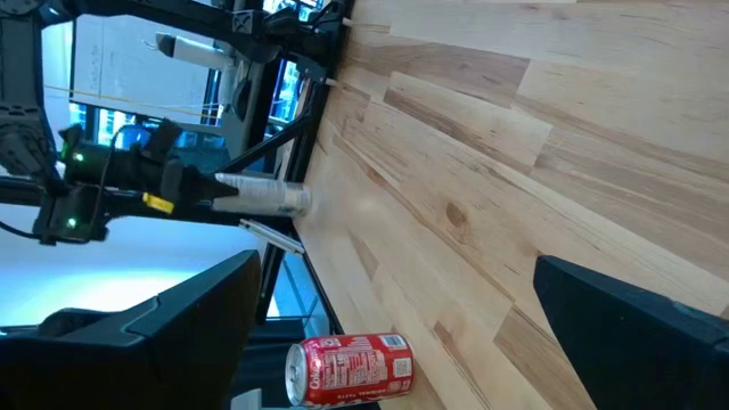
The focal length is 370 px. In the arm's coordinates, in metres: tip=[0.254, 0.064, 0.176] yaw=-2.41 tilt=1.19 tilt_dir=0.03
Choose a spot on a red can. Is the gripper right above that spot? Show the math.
Red can: at (347, 370)
Spot straight below the gripper: (706, 287)
Gap right in the image ≈ -0.251 m
Gap up in the image ≈ -0.067 m
Image right, in the arm's axes = (cos(yaw), sin(yaw)) = (cos(-2.41), sin(-2.41)) = (-0.744, -0.668)
Image up, in the arm's axes = (-sin(yaw), cos(yaw)) = (0.668, -0.744)
Move = gap right * image right + gap up * image up = -0.251 * (-0.744, -0.668) + (-0.067) * (0.668, -0.744) = (0.142, 0.218) m
New position = tip + move = (0.254, 0.064) + (0.142, 0.218) = (0.396, 0.282) m
Length of the move = sqrt(0.142^2 + 0.218^2) = 0.260 m
Lined up (within 0.02 m)? 0.260 >= 0.02, so no
